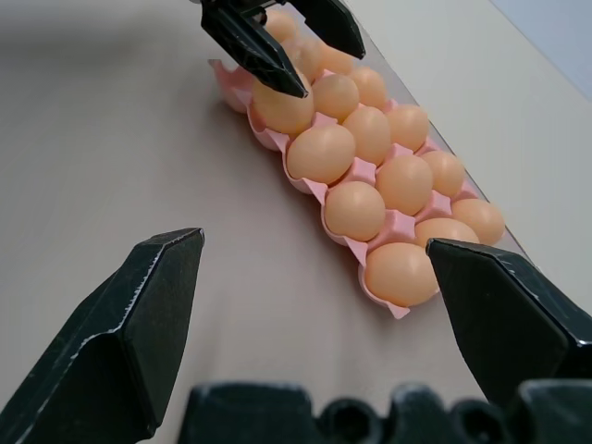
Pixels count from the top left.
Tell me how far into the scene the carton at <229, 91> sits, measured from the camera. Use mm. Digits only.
262
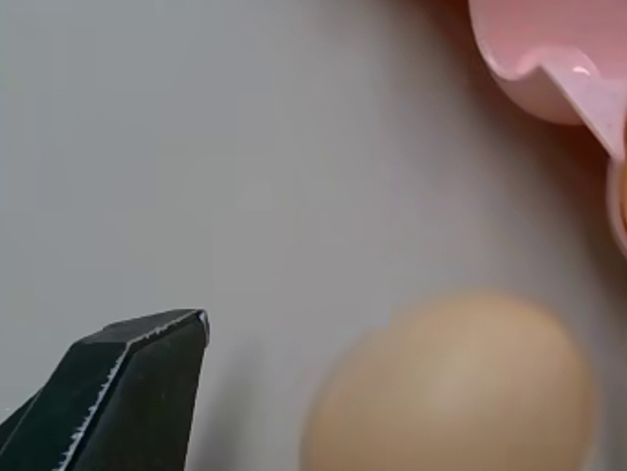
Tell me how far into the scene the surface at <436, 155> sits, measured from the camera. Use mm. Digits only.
150
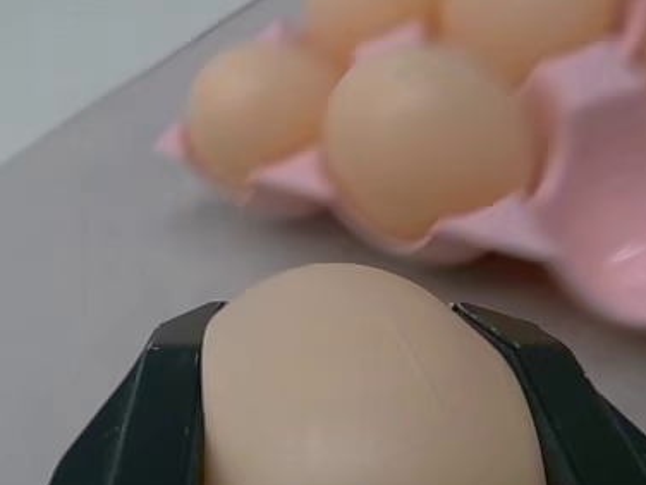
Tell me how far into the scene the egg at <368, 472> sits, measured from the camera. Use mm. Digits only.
60
